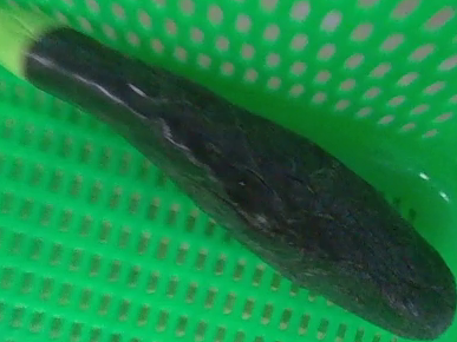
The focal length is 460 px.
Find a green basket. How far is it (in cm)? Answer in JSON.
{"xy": [63, 310], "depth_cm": 15.1}
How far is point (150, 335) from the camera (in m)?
0.154
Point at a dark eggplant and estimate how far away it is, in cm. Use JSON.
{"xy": [240, 181], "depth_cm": 12.2}
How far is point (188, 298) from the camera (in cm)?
15.4
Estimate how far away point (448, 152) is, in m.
0.140
